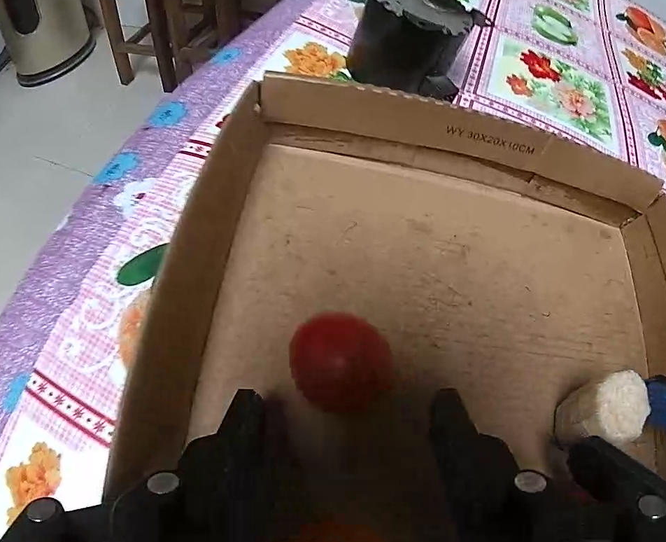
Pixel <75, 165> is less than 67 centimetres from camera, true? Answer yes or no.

No.

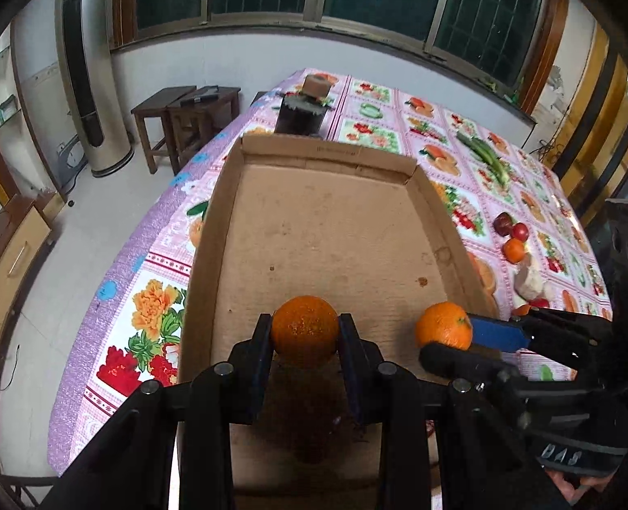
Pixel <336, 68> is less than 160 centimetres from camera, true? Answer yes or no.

Yes.

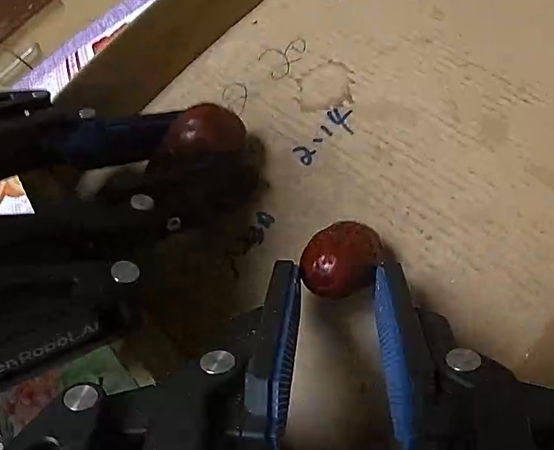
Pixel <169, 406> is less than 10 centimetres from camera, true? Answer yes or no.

Yes.

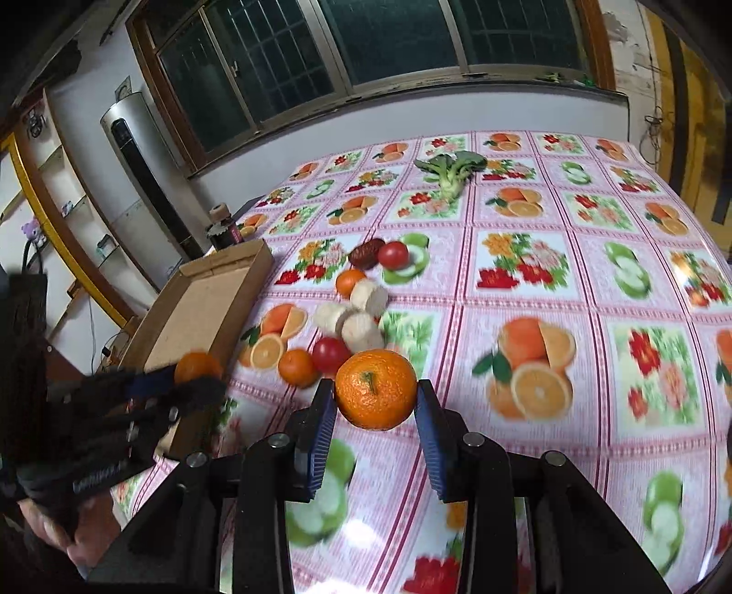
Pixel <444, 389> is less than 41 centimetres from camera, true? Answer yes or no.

Yes.

